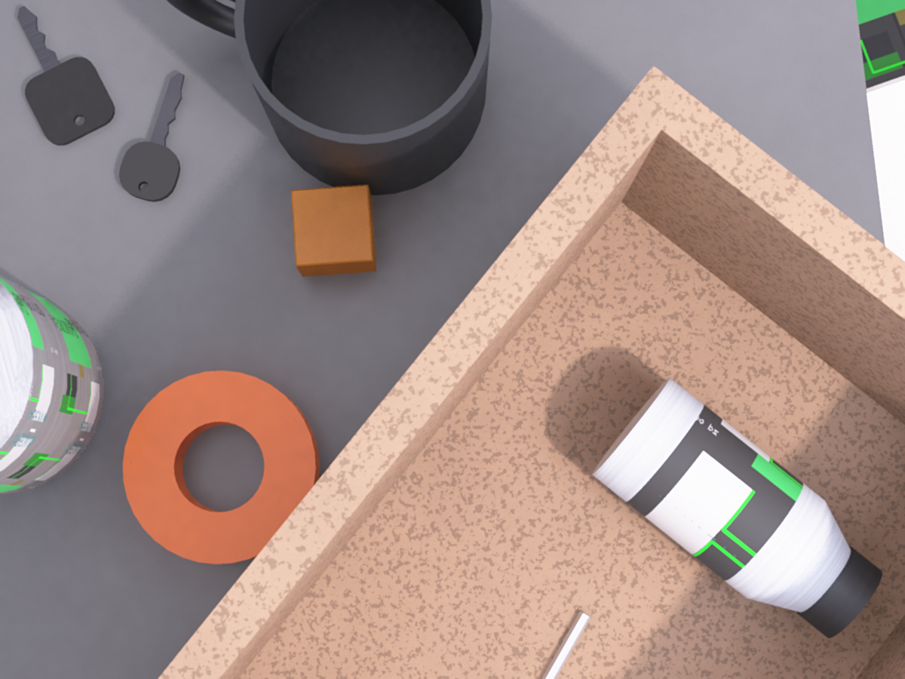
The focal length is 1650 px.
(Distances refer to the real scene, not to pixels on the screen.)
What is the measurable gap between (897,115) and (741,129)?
59 millimetres

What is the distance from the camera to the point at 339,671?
1.936 ft

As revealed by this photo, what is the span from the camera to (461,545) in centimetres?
59.5

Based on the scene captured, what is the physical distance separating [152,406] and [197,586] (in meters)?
0.068

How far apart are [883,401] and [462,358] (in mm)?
187

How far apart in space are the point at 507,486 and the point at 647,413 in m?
0.067

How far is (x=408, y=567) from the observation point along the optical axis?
594 millimetres

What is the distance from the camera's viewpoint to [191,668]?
475mm

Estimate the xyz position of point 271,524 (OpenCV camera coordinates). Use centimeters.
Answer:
(-6.4, 6.5, 57.9)

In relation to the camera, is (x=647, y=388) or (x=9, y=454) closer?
(x=9, y=454)

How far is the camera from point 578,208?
48.9 centimetres

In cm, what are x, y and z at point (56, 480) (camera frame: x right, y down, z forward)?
(-14.4, 5.1, 60.0)

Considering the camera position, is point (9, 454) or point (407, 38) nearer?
point (9, 454)

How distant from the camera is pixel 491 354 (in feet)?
1.803

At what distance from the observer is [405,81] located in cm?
61.1

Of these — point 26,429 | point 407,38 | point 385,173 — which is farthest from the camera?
point 407,38

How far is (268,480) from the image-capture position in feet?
1.906
